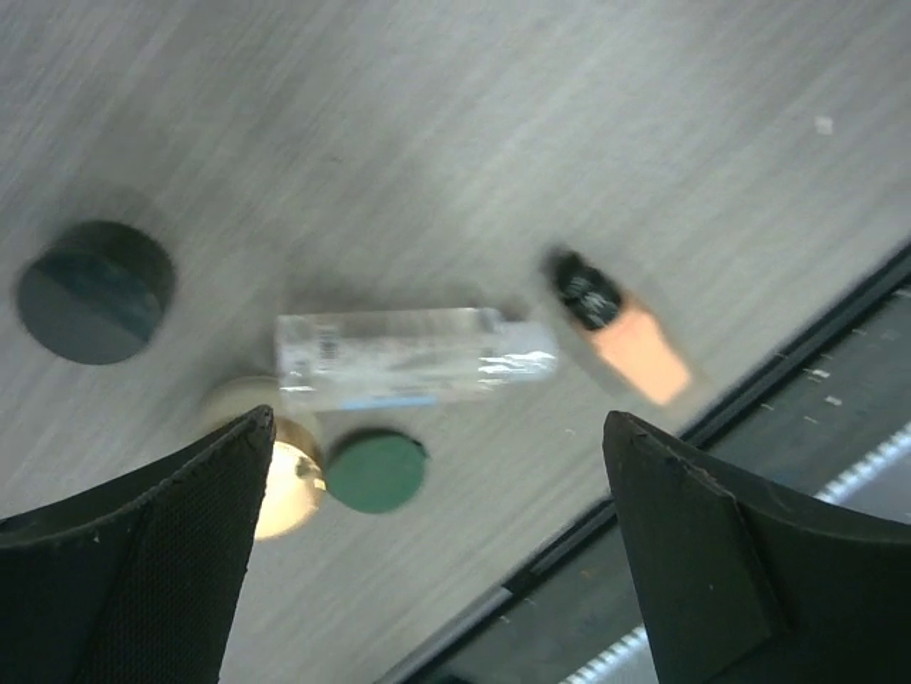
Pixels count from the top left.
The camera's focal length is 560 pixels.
[request] Taking image rows numbered from the bottom, is the row of the black cap at pixel (x=592, y=298) minus the row of the green disc positive or negative?
[reply] positive
[request] To crop this photo so the black cap at pixel (x=592, y=298) is cut out but the green disc stays in, which side should be trimmed: right or left?
[reply] right
[request] From the middle of the image, which direction, right or left, should a sideways sweep go so that it meets the tan compact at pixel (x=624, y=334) on its way to the border?
[reply] right
[request] In which direction, rightward or leftward from the camera, would a sideways sweep of the green disc bring it into contact with the black cap at pixel (x=592, y=298)?
[reply] rightward
